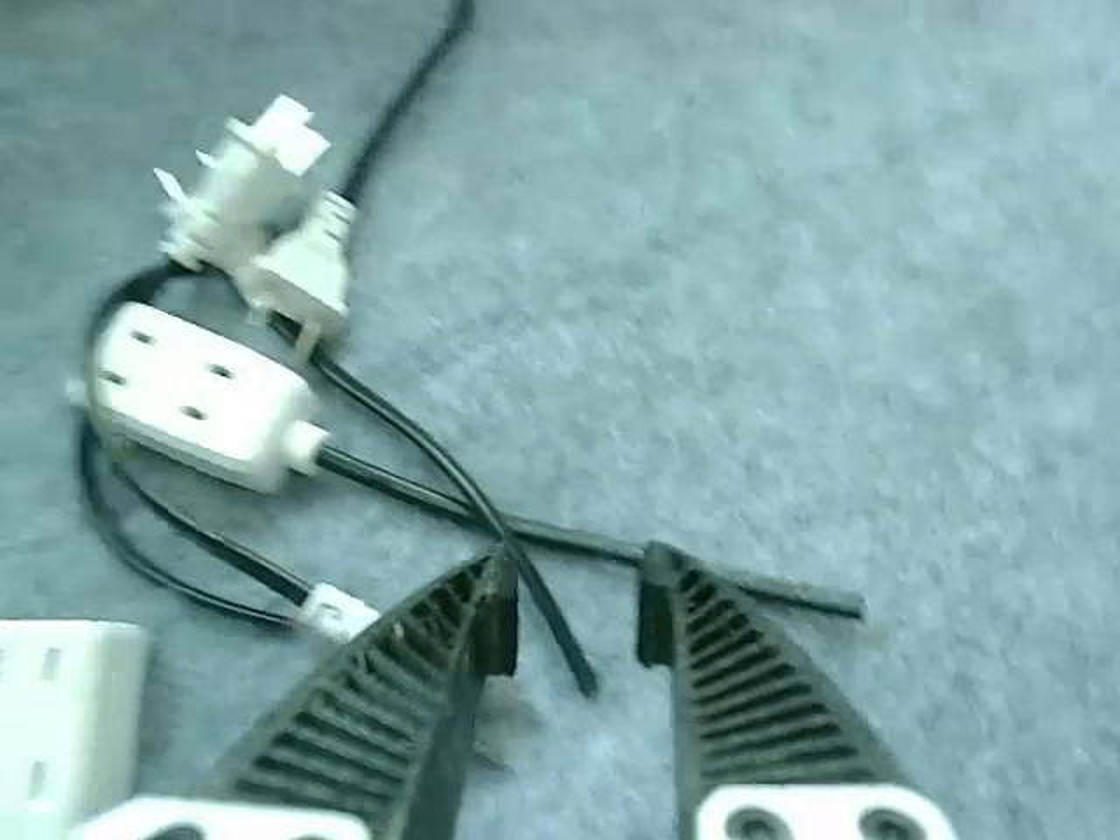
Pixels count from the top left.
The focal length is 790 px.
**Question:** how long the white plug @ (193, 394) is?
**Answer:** 5.7cm

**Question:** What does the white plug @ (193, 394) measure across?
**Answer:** 3.0cm

